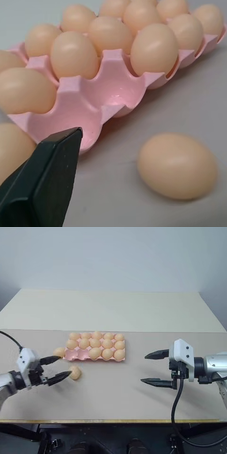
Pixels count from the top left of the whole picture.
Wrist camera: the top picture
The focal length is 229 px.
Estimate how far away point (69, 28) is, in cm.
21.9
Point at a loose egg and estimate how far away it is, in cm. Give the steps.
Position in the image: (177, 165)
Opposite edges: (141, 147), (214, 186)
Apparent size = √((214 - 141)² + (186 - 147)²) = 83 px
Actual size ≈ 4.8 cm
Depth = focal length × actual size / apparent size = 229 × 4.8 / 83 = 13.2 cm
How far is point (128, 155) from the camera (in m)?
0.166
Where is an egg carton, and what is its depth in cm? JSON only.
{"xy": [106, 96], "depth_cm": 18.5}
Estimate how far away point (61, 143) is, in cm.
7.7
